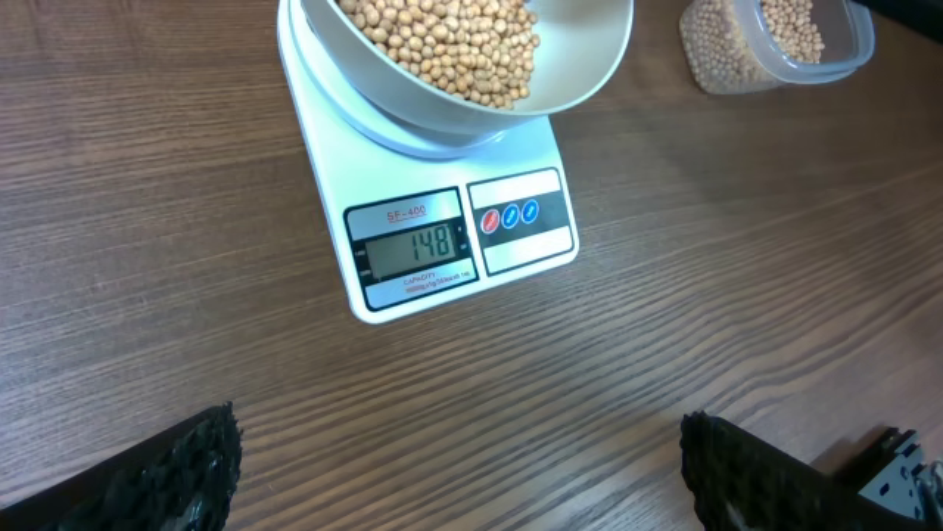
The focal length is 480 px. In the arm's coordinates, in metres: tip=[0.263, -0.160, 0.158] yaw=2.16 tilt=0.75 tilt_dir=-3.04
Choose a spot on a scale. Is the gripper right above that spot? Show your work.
Scale: pixel (450, 208)
Spot straight below the gripper: (339, 386)
Error right in the image ≈ 0.053 m
Error up in the image ≈ 0.098 m
Image right, in the arm's axes = (cos(yaw), sin(yaw)) = (cos(2.16), sin(2.16)) = (-0.556, 0.831)
Image up, in the arm's axes = (-sin(yaw), cos(yaw)) = (-0.831, -0.556)
Move = error right × image right + error up × image up = 0.053 × (-0.556, 0.831) + 0.098 × (-0.831, -0.556) = (-0.111, -0.010) m
Target = tip + move = (0.263, -0.160) + (-0.111, -0.010) = (0.152, -0.170) m
Length of the move = √((-0.111)² + (-0.010)²) = 0.111 m
Lined up (within 0.02 m)? 0.111 ≥ 0.02, so no
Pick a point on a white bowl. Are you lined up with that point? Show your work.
White bowl: pixel (584, 27)
Spot straight below the gripper: (339, 386)
Error right in the image ≈ 0.107 m
Error up in the image ≈ 0.193 m
Image right, in the arm's axes = (cos(yaw), sin(yaw)) = (cos(2.16), sin(2.16)) = (-0.556, 0.831)
Image up, in the arm's axes = (-sin(yaw), cos(yaw)) = (-0.831, -0.556)
Move = error right × image right + error up × image up = 0.107 × (-0.556, 0.831) + 0.193 × (-0.831, -0.556) = (-0.220, -0.018) m
Target = tip + move = (0.263, -0.160) + (-0.220, -0.018) = (0.043, -0.178) m
Length of the move = √((-0.220)² + (-0.018)²) = 0.221 m
Lined up (within 0.02 m)? 0.221 ≥ 0.02, so no
